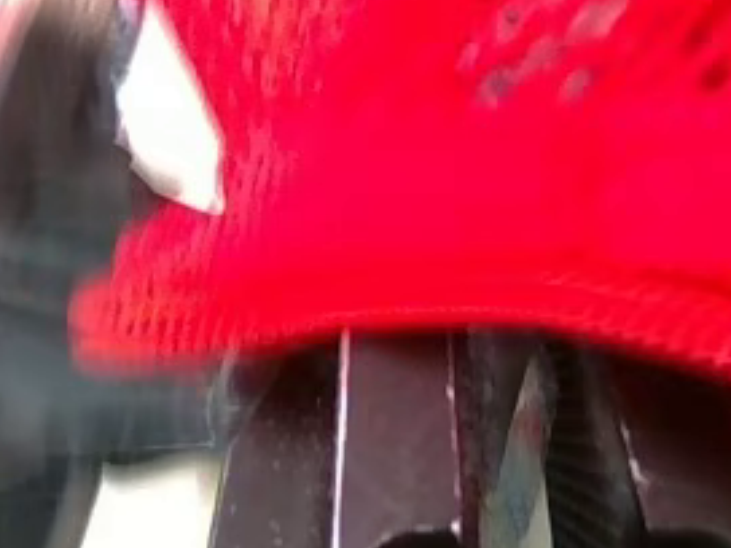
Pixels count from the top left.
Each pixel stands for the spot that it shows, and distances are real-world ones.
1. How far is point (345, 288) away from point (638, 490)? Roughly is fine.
2 cm
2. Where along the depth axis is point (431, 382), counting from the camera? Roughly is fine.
6 cm
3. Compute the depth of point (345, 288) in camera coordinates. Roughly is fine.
7 cm
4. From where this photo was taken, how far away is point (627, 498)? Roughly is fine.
6 cm
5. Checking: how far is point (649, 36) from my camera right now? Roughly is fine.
6 cm
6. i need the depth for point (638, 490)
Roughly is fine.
6 cm
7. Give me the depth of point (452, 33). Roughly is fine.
7 cm
